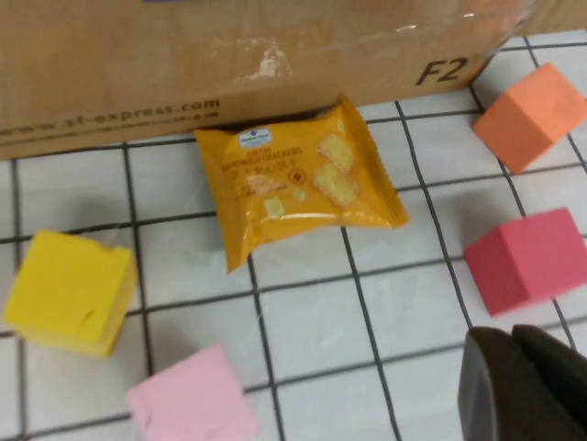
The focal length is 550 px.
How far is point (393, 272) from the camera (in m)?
0.259
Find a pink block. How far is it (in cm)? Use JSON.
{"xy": [193, 408], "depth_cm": 18.7}
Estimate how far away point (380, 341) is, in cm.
24.5
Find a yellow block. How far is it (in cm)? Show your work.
Pixel: (69, 289)
Opposite edges: (58, 347), (83, 237)
Apparent size = √((83 − 58)² + (347 − 237)²) = 113 px
True size ≈ 4.3 cm
Distance from the camera = focal length × true size / apparent size = 550 × 4.3 / 113 = 20.9 cm
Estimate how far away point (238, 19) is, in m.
0.198
